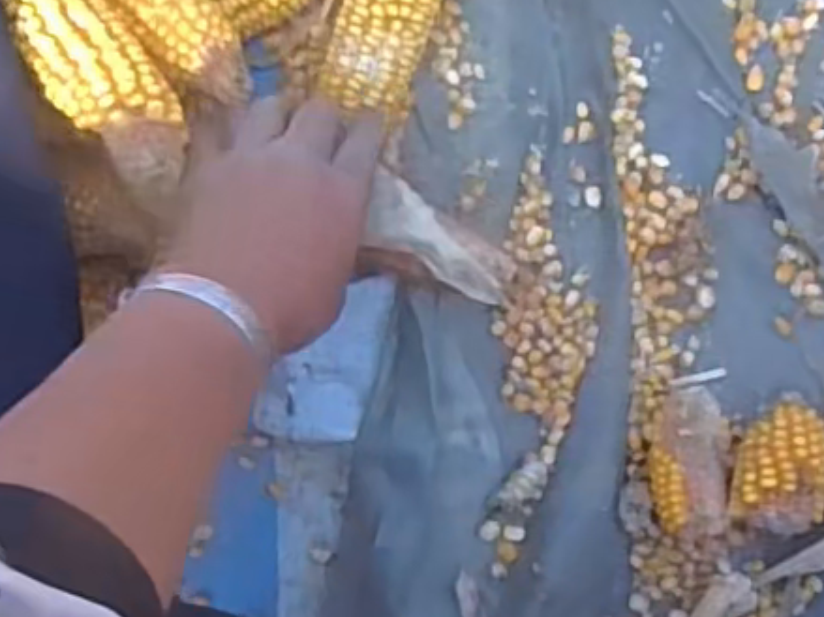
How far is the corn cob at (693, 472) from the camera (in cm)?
54.5
